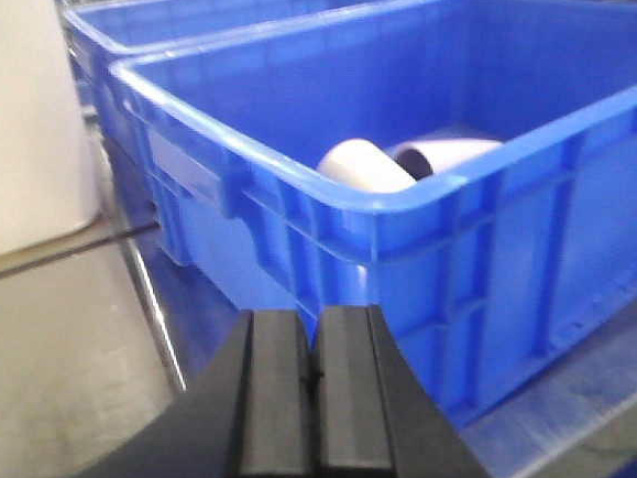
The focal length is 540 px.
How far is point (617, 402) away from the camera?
1.021 ft

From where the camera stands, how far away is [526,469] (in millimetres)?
279

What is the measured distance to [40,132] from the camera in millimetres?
472

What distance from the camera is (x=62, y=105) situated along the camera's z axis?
1.553 ft

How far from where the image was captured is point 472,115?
0.669m

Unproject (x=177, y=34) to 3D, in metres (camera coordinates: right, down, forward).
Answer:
(-0.203, -0.295, 0.769)

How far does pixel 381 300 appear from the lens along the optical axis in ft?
0.783

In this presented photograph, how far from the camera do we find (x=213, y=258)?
40.1 cm

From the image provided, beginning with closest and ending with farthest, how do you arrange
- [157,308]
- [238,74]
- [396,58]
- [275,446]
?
1. [275,446]
2. [157,308]
3. [238,74]
4. [396,58]

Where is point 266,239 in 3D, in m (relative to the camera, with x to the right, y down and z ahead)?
(-0.029, 0.000, 0.304)

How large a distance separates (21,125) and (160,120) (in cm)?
16.9

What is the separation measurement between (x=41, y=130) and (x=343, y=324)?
0.455 meters

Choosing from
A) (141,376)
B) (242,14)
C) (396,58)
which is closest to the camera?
(141,376)

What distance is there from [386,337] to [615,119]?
0.813ft

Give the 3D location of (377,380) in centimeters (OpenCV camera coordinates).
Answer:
(1.0, 2.3, 9.1)

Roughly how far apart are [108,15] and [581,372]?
69.5 cm

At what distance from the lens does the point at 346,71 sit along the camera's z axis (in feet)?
1.787

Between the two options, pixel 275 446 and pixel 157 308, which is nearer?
pixel 275 446

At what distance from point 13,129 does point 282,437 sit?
1.552 feet

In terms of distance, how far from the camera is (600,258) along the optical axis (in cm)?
34.5

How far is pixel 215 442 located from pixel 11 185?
49.1 cm

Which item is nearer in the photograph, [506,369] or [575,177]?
[575,177]
